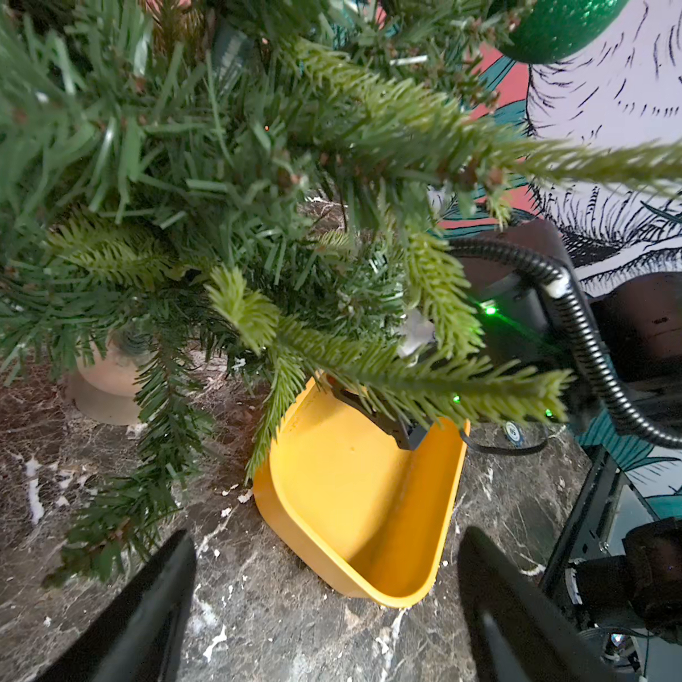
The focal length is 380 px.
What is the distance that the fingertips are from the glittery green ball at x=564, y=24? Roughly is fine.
Approximately 19 centimeters.
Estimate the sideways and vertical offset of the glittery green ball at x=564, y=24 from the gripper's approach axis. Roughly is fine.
Right by 9 centimeters, up by 12 centimeters.
